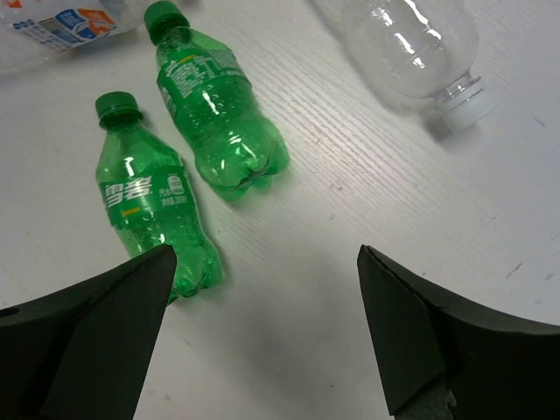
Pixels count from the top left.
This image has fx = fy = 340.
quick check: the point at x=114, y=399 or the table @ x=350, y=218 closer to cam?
the point at x=114, y=399

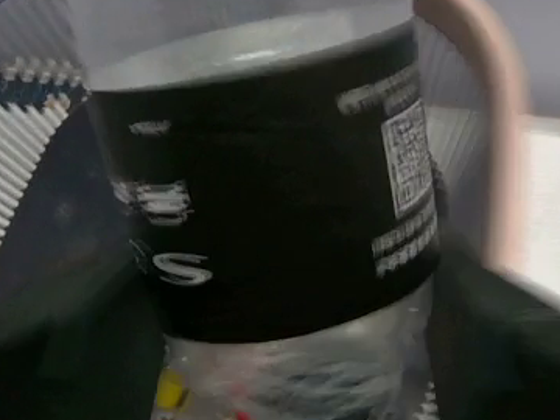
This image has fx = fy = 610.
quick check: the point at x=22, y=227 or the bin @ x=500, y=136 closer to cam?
the bin @ x=500, y=136

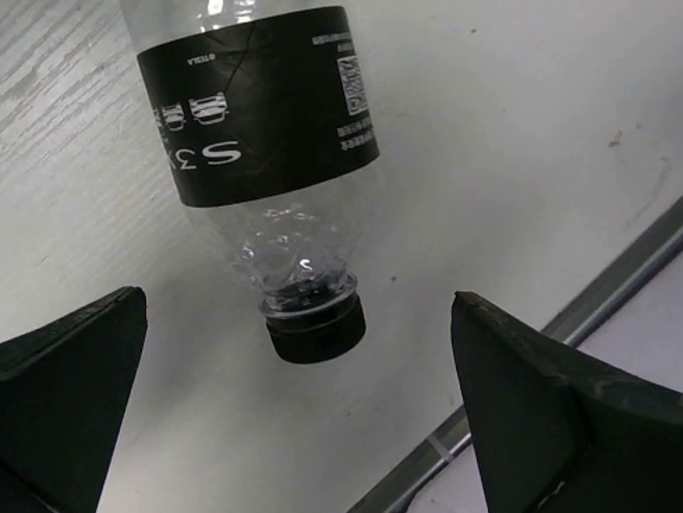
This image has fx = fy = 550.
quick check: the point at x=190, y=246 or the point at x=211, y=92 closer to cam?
the point at x=211, y=92

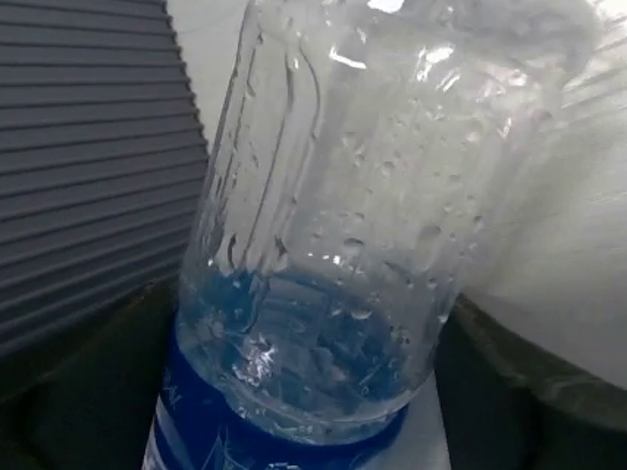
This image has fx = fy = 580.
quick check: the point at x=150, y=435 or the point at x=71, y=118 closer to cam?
the point at x=150, y=435

